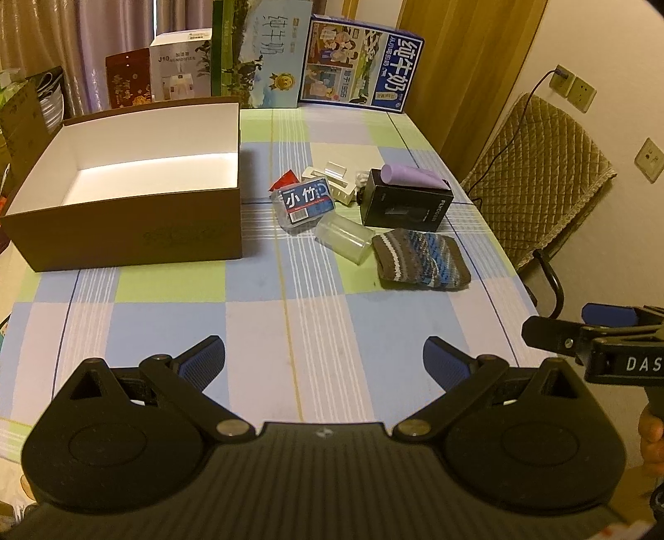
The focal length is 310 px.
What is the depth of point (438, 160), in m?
0.64
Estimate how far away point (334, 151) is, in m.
0.59
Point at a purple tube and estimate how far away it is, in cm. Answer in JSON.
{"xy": [395, 175], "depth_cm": 39.2}
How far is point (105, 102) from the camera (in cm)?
119.1
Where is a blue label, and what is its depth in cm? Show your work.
Location: (307, 199)
Opposite edges: (302, 182), (313, 216)
Size in the image = √((313 - 302)² + (216 - 182)²) = 36 px
Physical size ≈ 5.2 cm
Distance = focal length · physical size / size in the image = 310 · 5.2 / 36 = 44.8 cm
